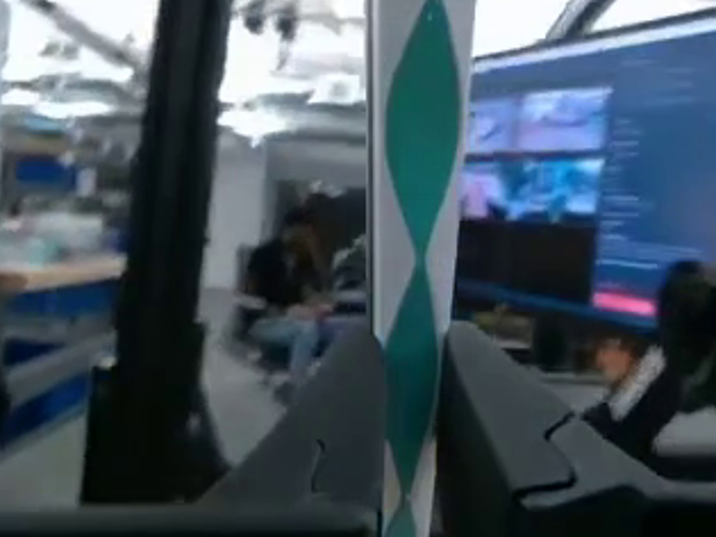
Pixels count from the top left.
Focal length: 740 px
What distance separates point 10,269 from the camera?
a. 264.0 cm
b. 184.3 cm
b.

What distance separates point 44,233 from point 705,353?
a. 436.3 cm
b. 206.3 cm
b.

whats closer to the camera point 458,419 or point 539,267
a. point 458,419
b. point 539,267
a.

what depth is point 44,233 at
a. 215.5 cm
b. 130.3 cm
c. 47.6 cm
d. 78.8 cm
a.

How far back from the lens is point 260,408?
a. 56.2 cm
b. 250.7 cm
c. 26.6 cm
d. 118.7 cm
d.

